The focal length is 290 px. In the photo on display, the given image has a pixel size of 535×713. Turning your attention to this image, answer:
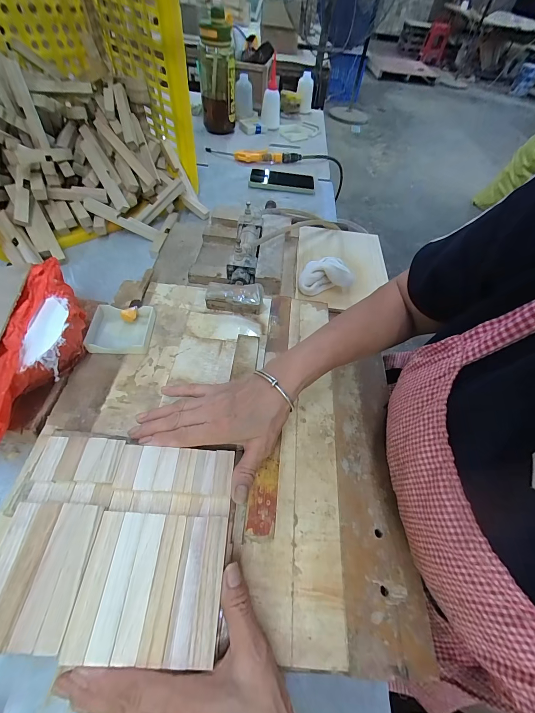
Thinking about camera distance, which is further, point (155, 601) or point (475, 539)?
point (155, 601)

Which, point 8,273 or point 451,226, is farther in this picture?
point 451,226

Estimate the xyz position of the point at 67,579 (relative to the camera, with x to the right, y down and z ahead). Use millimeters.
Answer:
(-153, 171, 224)

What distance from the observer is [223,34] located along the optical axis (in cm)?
74.6

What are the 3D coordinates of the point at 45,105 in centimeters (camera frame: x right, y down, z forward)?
(-39.8, -45.1, 52.4)

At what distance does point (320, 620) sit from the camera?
25.0 cm

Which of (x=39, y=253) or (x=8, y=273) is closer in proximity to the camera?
(x=8, y=273)

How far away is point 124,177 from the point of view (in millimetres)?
570

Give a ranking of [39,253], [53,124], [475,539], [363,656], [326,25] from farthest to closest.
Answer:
[326,25]
[53,124]
[39,253]
[363,656]
[475,539]

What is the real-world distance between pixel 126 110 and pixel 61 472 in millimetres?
684

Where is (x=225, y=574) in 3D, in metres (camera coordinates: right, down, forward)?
(-0.033, 0.174, 0.233)

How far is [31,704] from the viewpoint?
239 mm

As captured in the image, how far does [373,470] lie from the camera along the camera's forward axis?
1.148 ft

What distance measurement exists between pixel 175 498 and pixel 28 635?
0.405 ft

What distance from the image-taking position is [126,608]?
0.713 ft

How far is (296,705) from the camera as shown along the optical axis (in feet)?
0.84

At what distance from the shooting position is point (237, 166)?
31.13 inches

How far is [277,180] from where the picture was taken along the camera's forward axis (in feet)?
2.45

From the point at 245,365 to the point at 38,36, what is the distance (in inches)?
30.11

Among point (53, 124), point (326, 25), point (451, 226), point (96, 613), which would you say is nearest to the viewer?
point (96, 613)

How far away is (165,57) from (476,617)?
81.2 cm

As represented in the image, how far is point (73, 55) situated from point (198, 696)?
99.1 centimetres

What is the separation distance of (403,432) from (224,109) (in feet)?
3.48
